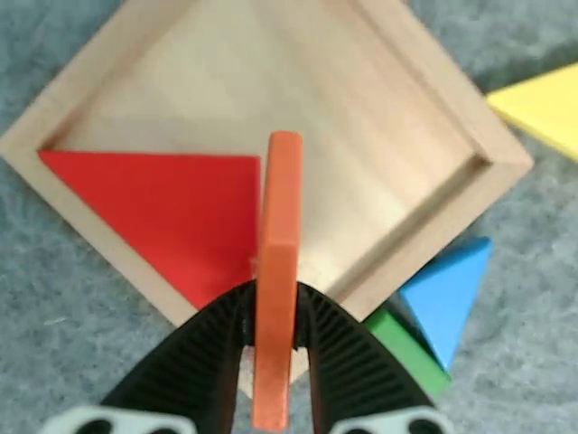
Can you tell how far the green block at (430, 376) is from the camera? around 14.0cm
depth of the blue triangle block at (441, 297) around 13.5cm
